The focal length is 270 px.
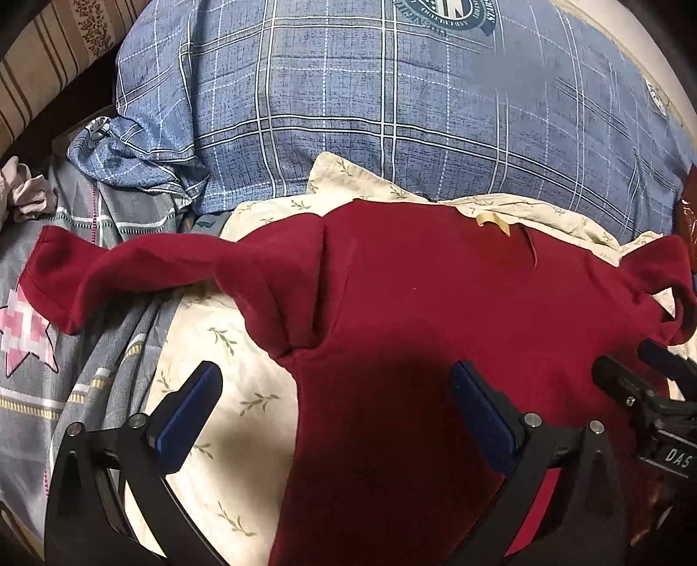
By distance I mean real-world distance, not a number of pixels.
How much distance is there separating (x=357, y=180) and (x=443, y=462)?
0.28 metres

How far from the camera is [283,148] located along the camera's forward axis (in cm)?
28.8

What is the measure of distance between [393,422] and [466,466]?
48 millimetres

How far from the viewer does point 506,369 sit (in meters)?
0.14

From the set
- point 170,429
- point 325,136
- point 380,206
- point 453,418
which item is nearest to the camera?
point 170,429

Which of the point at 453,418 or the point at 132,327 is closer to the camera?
the point at 453,418

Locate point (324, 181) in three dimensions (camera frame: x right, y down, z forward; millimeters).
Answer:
(-13, -118, 291)

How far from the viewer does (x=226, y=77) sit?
0.828ft

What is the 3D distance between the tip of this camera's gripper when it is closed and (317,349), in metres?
0.03

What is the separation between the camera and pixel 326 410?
124mm

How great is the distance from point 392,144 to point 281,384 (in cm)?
27.5

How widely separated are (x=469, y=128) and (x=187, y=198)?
0.36 metres

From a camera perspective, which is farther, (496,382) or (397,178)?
(397,178)

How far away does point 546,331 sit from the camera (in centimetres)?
16.0

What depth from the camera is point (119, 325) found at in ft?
0.57

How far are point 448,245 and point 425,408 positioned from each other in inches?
5.81

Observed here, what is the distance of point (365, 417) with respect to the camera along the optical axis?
122mm

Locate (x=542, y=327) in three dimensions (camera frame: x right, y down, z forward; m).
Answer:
(0.161, 0.034, 0.162)

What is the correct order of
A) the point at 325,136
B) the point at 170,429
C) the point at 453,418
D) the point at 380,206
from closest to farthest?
the point at 170,429
the point at 453,418
the point at 380,206
the point at 325,136

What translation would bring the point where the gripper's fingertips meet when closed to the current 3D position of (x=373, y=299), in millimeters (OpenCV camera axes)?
(25, -25, 41)

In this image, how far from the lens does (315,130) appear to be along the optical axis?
0.904ft

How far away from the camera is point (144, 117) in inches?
9.92

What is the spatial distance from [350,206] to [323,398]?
183 mm

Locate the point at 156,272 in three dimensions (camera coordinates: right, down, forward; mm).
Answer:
(-107, -7, 135)

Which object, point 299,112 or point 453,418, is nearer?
point 453,418

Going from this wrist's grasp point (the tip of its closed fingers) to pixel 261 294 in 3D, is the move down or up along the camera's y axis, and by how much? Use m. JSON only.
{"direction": "up", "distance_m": 0.030}

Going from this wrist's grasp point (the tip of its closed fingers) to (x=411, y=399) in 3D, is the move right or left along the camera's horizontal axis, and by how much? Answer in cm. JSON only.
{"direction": "right", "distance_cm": 4.0}
